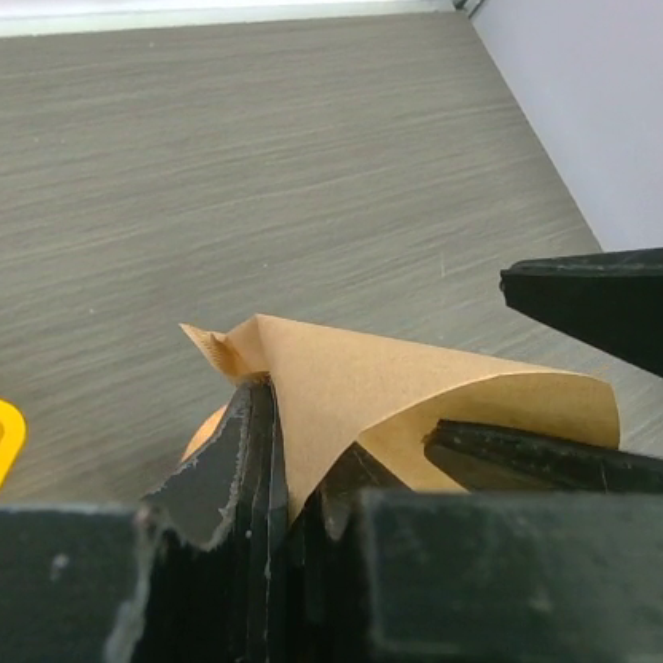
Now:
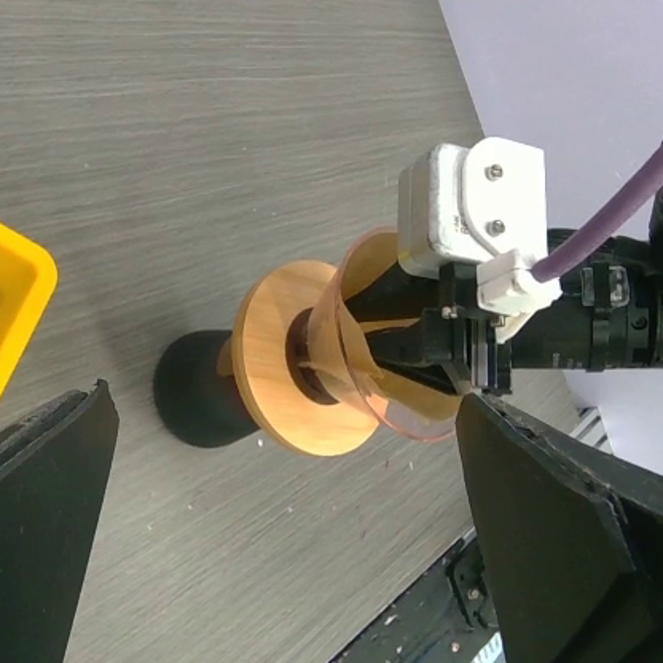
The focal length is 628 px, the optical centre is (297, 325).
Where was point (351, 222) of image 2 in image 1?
[399, 322]
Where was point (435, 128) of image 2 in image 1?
[505, 203]
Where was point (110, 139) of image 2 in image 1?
[118, 281]
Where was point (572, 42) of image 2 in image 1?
[655, 79]
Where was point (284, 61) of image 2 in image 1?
[310, 169]
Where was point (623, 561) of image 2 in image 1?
on the gripper
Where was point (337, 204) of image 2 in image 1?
[380, 305]
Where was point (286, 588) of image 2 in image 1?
out of view
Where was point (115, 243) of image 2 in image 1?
[121, 382]
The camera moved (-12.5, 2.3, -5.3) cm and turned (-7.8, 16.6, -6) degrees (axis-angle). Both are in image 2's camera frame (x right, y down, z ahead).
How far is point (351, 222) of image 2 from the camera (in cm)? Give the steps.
In image 1: (399, 322)
Lens distortion: small
Corrected for the turn = (399, 322) rotated by (7.8, -16.6, 6) degrees = (220, 237)
Parallax in x = 220 - 351 = -131 px
Pixels from centre = 220 - 297 = -77 px
Depth = (focal length × move right - pixels from centre × move ahead) / parallax = (628 × (-12.5) - (-77) × (-5.3)) / (-131) = (-7850 - 408.1) / (-131) = -8258.1 / (-131) = 63.0 cm
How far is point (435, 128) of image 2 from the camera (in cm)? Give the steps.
In image 1: (505, 203)
Lens distortion: small
Corrected for the turn = (505, 203) rotated by (7.8, -16.6, 6) degrees = (335, 133)
Parallax in x = 335 - 435 = -100 px
Pixels from centre = 335 - 297 = 38 px
Depth = (focal length × move right - pixels from centre × move ahead) / parallax = (628 × (-12.5) - 38 × (-5.3)) / (-100) = (-7850 - (-201.4)) / (-100) = -7648.6 / (-100) = 76.5 cm
